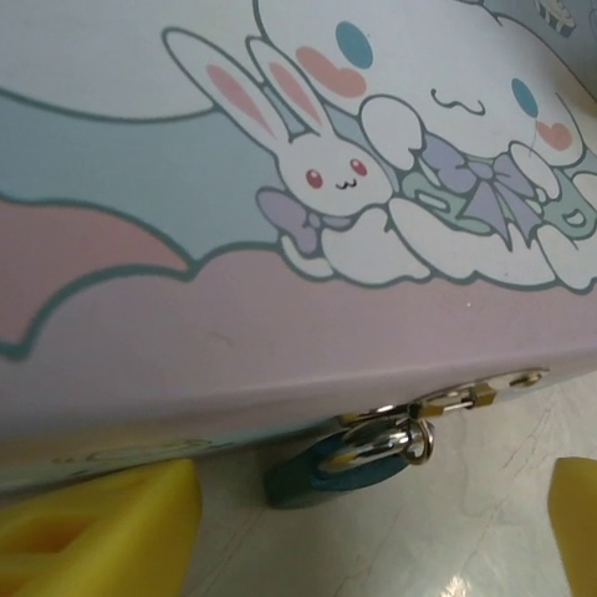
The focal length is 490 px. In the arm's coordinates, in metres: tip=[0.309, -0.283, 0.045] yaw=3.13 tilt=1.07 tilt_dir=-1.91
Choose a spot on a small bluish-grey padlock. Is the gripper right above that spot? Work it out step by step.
Small bluish-grey padlock: at (335, 465)
Spot straight below the gripper: (316, 502)
Gap right in the picture ≈ -0.009 m (measured parallel to the ground, though from here the point appears right of the landing spot)
Gap up in the picture ≈ 0.003 m
Picture right, in the arm's axes = (cos(yaw), sin(yaw)) = (cos(3.13), sin(3.13)) = (-1.000, 0.012)
Picture up, in the arm's axes = (-sin(yaw), cos(yaw)) = (-0.012, -1.000)
Move = gap right · picture right + gap up · picture up = -0.009 · (-1.000, 0.012) + 0.003 · (-0.012, -1.000) = (0.009, -0.003) m
New position = tip + move = (0.309, -0.283) + (0.009, -0.003) = (0.318, -0.286) m
Length of the move = √(0.009² + (-0.003)²) = 0.009 m
Lined up (within 0.02 m)? 0.009 < 0.02, so yes
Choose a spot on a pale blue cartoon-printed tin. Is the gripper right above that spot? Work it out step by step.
Pale blue cartoon-printed tin: at (353, 223)
Spot straight below the gripper: (316, 502)
Gap right in the picture ≈ -0.029 m (measured parallel to the ground, though from here the point appears right of the landing spot)
Gap up in the picture ≈ 0.020 m
Picture right, in the arm's axes = (cos(yaw), sin(yaw)) = (cos(3.13), sin(3.13)) = (-1.000, 0.012)
Picture up, in the arm's axes = (-sin(yaw), cos(yaw)) = (-0.012, -1.000)
Move = gap right · picture right + gap up · picture up = -0.029 · (-1.000, 0.012) + 0.020 · (-0.012, -1.000) = (0.029, -0.020) m
New position = tip + move = (0.309, -0.283) + (0.029, -0.020) = (0.338, -0.303) m
Length of the move = √(0.029² + (-0.020)²) = 0.035 m
Lined up (within 0.02 m)? 0.035 ≥ 0.02, so no
